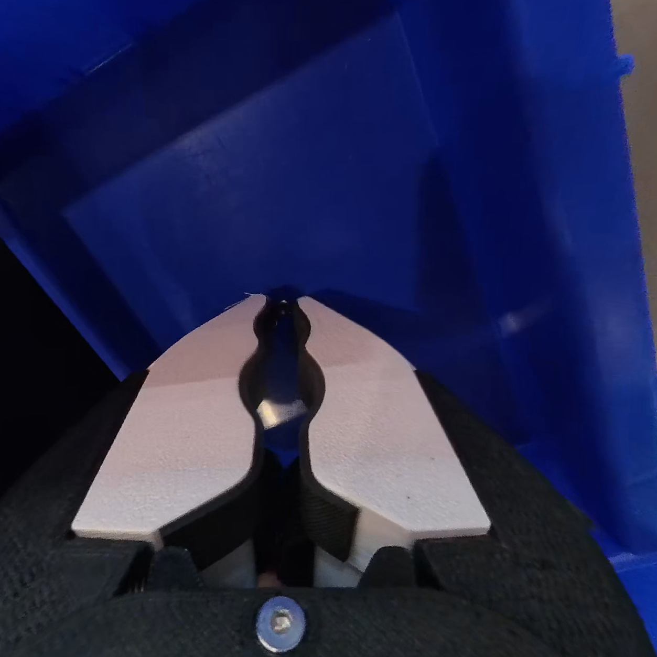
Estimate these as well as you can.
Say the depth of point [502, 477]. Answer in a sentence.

Point [502, 477] is at a depth of 7.4 centimetres.

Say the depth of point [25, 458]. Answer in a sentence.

Point [25, 458] is at a depth of 9.8 centimetres.

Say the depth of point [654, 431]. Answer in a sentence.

Point [654, 431] is at a depth of 11.6 centimetres.

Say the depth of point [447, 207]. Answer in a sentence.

Point [447, 207] is at a depth of 13.3 centimetres.

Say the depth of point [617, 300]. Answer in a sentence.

Point [617, 300] is at a depth of 9.8 centimetres.

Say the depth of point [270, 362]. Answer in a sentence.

Point [270, 362] is at a depth of 15.5 centimetres.

